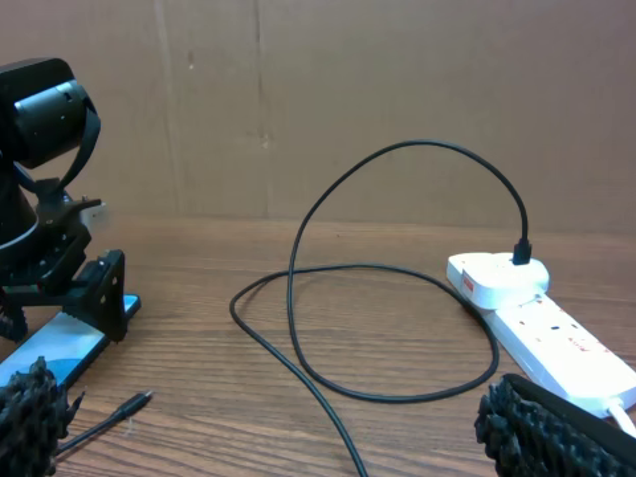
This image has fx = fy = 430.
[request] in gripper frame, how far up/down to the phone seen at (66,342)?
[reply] down: 7.1 inches
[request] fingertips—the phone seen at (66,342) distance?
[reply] ~14.3 inches
